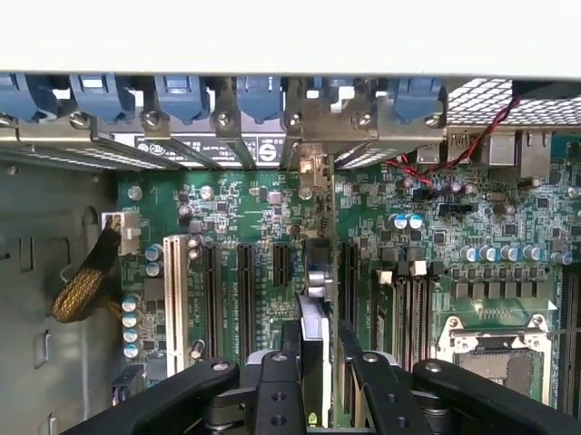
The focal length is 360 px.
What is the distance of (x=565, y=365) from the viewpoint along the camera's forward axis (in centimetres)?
22.7

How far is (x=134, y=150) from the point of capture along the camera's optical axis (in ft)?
0.433

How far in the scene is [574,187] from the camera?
0.726ft

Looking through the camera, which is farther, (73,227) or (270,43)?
(73,227)

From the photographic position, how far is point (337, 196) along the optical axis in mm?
214

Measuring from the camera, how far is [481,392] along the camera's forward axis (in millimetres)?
88

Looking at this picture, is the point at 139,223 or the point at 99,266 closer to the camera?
the point at 99,266

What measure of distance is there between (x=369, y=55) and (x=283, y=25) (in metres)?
0.016

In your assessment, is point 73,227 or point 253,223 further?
point 253,223

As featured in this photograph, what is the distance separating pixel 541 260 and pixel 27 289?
0.277 m

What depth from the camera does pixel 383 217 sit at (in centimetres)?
21.7

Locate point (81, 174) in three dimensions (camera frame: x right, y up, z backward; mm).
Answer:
(-107, 24, -181)

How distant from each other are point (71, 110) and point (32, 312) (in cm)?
9.5

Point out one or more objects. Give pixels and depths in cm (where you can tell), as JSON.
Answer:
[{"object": "shiny metal slot covers", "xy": [312, 122], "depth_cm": 10.5}, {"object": "gpu", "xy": [312, 323], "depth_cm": 13.6}, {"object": "braided yellowish cable", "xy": [84, 285]}]

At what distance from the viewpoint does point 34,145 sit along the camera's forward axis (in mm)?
106

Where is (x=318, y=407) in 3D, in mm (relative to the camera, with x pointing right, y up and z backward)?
(10, -66, -127)

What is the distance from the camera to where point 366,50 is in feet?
0.200

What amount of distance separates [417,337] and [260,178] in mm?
137
